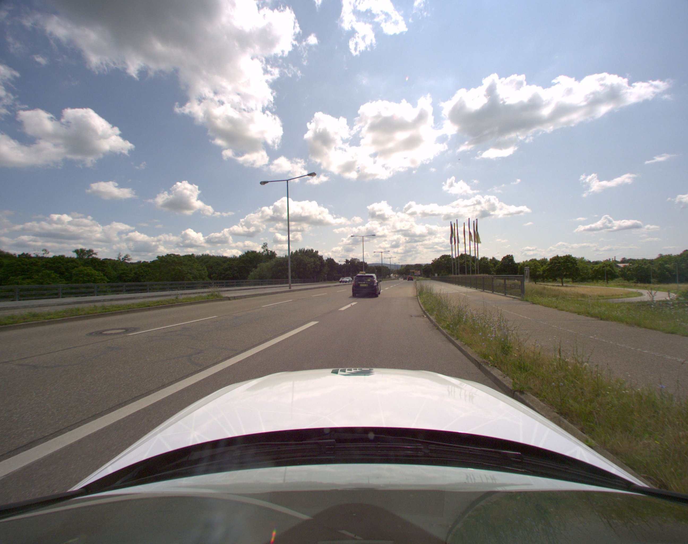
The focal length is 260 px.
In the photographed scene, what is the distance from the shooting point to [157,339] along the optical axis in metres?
5.89

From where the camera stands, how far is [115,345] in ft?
18.3

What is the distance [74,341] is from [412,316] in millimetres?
9193

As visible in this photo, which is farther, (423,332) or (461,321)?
(423,332)

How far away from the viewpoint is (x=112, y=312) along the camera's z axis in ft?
30.0

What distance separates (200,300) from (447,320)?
38.7ft

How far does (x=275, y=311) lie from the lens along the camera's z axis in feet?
34.7

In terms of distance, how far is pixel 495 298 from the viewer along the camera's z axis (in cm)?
1216

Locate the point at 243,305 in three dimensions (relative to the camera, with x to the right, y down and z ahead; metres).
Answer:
(-5.14, 1.67, 12.50)

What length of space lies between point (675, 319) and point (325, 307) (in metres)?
11.0

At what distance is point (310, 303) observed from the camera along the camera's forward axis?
13.5m

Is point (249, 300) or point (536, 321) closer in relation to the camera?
point (536, 321)

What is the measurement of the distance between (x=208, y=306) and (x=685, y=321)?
15798mm

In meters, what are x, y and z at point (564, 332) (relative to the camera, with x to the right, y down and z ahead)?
(4.83, 1.35, 5.75)

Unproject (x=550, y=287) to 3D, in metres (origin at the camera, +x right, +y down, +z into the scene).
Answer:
(61.57, 5.11, 78.55)

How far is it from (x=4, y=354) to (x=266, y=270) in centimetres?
7234

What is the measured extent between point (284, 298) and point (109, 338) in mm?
10221

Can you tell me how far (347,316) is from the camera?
9425 millimetres

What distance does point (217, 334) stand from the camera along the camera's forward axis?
654cm

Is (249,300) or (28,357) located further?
(249,300)

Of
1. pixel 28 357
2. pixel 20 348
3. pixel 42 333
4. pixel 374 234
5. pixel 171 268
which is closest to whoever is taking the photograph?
pixel 28 357

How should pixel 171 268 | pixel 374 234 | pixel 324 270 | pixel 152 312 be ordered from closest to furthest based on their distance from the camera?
1. pixel 152 312
2. pixel 374 234
3. pixel 324 270
4. pixel 171 268

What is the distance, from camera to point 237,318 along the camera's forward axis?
889 centimetres
